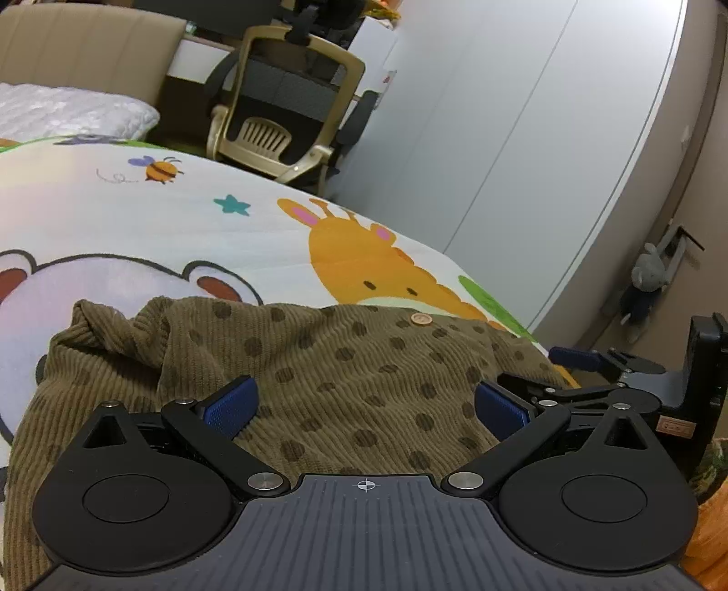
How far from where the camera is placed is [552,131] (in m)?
0.740

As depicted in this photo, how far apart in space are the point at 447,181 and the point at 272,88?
0.749m

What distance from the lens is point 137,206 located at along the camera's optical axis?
249 millimetres

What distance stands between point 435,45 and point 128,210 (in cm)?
139.0

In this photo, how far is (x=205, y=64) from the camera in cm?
91.4

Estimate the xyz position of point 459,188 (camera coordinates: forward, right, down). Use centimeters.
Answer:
(99.8, 29.2, -34.9)

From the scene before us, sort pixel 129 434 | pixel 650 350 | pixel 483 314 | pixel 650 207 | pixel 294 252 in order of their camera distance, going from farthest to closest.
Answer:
pixel 650 350 > pixel 650 207 > pixel 483 314 > pixel 294 252 > pixel 129 434

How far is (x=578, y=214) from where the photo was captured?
0.695 m

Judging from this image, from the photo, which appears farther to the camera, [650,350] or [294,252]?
[650,350]

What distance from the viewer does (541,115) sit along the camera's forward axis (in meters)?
0.761

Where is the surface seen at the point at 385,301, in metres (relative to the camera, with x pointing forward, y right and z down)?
(0.328, 0.019, 0.001)

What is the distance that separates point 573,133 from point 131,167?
3.087 ft

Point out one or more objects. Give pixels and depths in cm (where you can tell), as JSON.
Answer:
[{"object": "cartoon bedspread", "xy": [191, 218], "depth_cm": 28.2}, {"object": "brown dotted corduroy garment", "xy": [328, 368]}]

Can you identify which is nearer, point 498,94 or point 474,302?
point 474,302

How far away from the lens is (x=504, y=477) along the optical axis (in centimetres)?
6.1

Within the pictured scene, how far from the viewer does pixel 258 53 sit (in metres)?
0.924

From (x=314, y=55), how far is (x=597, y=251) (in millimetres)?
1018

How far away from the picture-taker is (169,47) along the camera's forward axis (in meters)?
0.771
